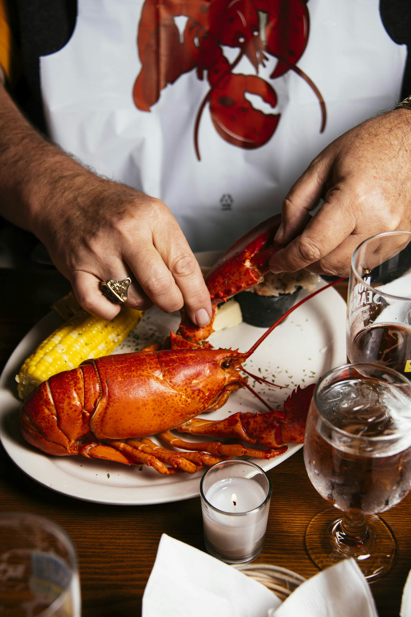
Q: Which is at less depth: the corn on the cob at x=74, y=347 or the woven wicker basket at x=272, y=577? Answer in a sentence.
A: Comparing the corn on the cob at x=74, y=347 with the woven wicker basket at x=272, y=577, the nearer to the camera is the woven wicker basket.
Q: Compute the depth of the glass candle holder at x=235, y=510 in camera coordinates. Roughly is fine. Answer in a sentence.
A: Along the camera's viewing axis, the glass candle holder at x=235, y=510 is 0.44 meters out.
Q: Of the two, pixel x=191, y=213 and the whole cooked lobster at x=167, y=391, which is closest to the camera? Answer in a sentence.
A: Between the whole cooked lobster at x=167, y=391 and pixel x=191, y=213, the nearer to the camera turns out to be the whole cooked lobster at x=167, y=391.
